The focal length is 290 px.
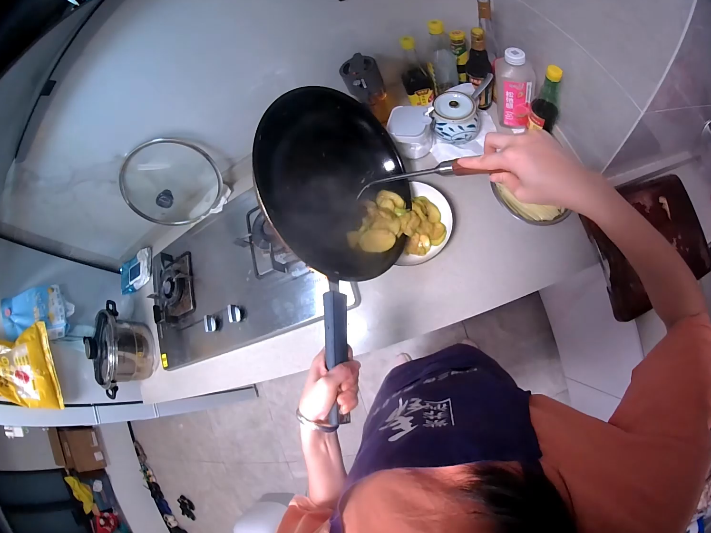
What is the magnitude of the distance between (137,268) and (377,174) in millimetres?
1005

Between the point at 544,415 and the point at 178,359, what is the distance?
0.945 metres

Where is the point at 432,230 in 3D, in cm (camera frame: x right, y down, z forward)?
(15.2, -7.3, 56.6)

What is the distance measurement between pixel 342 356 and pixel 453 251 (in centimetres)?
33.5

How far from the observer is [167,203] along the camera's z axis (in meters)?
0.672

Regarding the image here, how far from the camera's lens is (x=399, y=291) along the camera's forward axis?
22.94 inches

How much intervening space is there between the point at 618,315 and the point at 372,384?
119.6 centimetres

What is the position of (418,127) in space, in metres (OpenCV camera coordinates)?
(0.125, -0.285, 0.539)

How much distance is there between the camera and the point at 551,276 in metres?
0.509

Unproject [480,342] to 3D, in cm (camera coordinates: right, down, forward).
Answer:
(60.2, 36.3, 128.6)

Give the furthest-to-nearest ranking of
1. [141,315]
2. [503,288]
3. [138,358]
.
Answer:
[141,315], [138,358], [503,288]

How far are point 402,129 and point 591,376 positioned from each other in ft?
3.207

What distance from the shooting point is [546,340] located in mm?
1224

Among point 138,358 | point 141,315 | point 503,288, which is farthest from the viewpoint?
point 141,315

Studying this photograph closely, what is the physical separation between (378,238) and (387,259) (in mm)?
49

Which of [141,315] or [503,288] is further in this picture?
[141,315]

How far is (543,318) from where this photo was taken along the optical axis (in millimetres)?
1241

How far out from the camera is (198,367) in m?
0.732

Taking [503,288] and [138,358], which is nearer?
[503,288]

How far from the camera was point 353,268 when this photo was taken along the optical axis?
469 millimetres

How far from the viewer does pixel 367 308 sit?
1.958ft

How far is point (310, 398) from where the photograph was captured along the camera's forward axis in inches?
12.77
